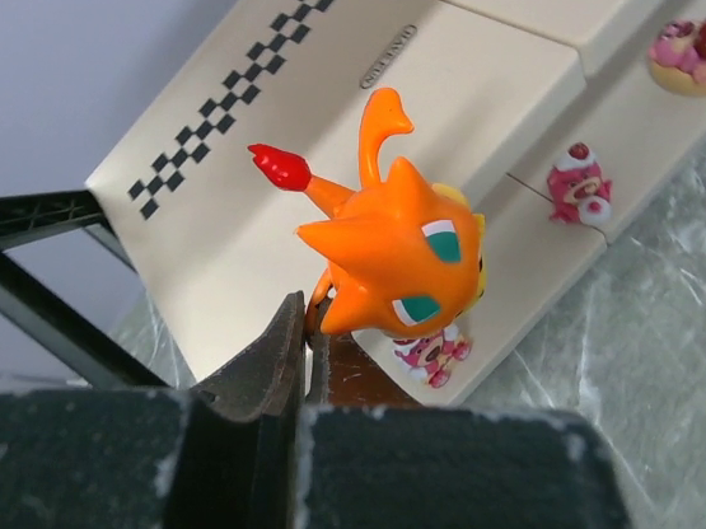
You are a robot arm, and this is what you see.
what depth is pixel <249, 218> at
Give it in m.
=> 0.271 m.
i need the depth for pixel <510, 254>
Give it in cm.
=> 40.7 cm.
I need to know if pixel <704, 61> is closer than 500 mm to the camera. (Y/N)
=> Y.
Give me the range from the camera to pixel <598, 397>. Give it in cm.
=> 36.9 cm.
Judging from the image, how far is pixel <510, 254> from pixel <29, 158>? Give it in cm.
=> 45.2 cm.
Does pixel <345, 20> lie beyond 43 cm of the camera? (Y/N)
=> N.
